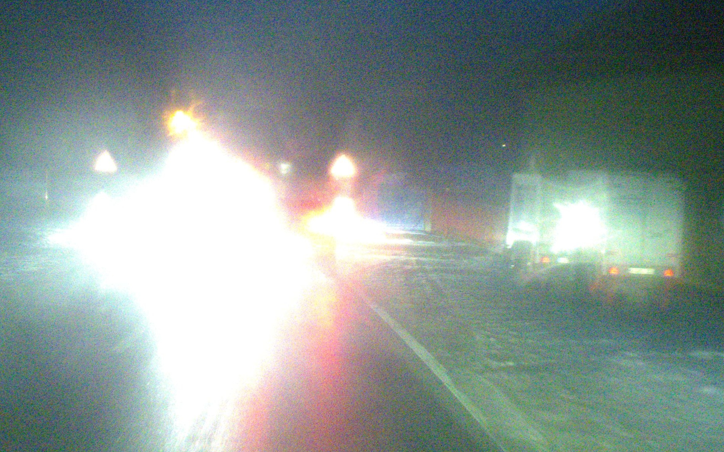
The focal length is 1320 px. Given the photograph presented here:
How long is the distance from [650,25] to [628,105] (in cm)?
210

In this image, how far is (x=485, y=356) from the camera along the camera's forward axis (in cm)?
1318

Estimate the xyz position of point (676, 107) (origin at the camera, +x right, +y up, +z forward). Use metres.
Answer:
(6.77, 2.53, 28.45)

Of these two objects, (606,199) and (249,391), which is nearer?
(249,391)

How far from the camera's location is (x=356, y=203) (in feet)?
175

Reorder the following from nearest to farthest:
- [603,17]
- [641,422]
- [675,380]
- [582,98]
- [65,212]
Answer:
[641,422]
[675,380]
[603,17]
[582,98]
[65,212]

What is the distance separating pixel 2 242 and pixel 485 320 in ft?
70.1

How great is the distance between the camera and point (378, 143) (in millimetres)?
53089

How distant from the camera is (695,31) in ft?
90.0

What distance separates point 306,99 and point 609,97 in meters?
21.6

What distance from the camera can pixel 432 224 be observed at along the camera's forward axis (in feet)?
175

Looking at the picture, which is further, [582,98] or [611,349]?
[582,98]

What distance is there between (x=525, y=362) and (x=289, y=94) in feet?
135

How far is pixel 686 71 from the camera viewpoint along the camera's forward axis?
27935 millimetres

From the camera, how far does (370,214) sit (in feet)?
175

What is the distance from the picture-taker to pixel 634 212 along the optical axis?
25779mm

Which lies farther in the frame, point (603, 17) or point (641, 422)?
point (603, 17)

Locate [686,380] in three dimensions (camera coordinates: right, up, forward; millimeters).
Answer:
(2588, -1231, 10570)

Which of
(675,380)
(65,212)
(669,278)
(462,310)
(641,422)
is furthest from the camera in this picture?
(65,212)

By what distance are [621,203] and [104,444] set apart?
18.7 metres

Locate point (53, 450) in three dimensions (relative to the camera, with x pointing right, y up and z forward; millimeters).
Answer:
(-1941, -1405, 8326)

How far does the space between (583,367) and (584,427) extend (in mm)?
3378

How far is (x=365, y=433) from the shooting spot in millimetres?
8835
